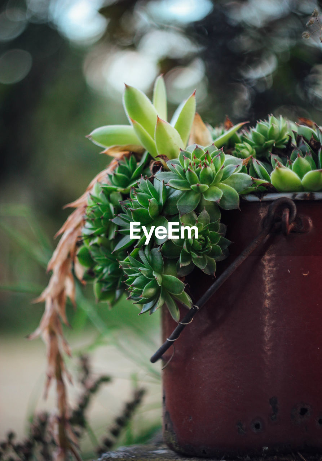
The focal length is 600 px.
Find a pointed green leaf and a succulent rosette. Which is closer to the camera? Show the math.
Pointed green leaf: pixel (185, 118), depth ~ 35.3 cm
Succulent rosette: pixel (205, 179), depth ~ 31.3 cm
Compare the depths: 31.3 < 35.3
Closer to the camera: succulent rosette
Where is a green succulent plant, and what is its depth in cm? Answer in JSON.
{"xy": [153, 125], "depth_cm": 35.6}
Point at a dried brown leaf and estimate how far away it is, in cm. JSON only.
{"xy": [199, 133], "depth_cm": 37.7}
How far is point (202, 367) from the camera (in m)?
0.342
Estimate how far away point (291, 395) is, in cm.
32.6
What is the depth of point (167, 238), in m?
0.320
